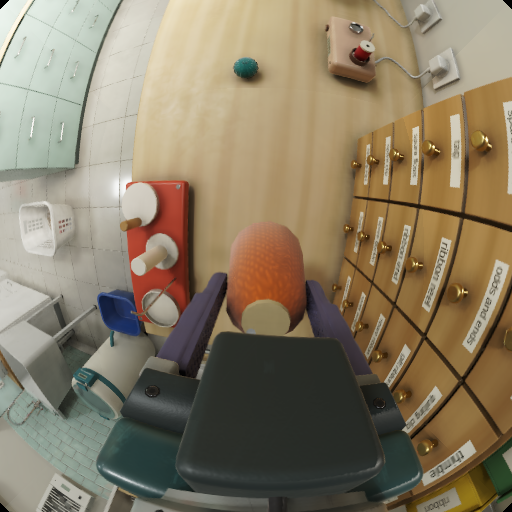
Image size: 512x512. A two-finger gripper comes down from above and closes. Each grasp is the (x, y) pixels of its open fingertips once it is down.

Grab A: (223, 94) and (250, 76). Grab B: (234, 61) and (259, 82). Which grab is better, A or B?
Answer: B

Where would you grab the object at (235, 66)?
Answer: [[229, 74], [263, 69]]

